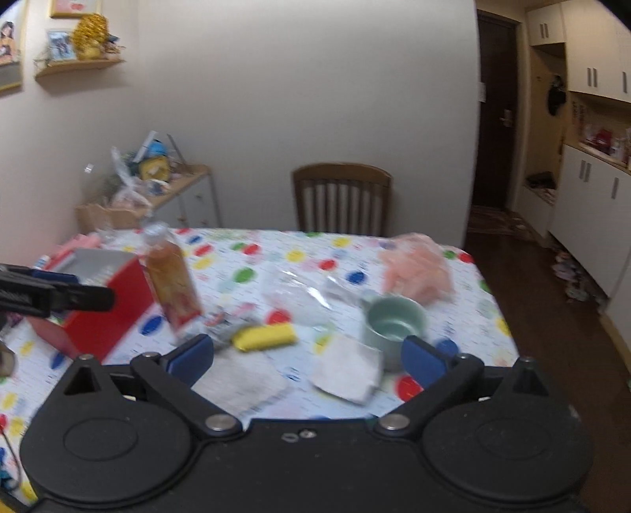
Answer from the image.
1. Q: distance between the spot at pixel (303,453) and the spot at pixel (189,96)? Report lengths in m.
Approximately 1.500 m
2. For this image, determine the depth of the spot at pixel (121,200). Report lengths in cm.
Approximately 88.0 cm
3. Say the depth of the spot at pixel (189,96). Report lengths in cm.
Approximately 114.2 cm
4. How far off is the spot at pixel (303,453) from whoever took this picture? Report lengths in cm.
Approximately 5.2 cm
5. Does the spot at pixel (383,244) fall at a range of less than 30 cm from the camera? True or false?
False
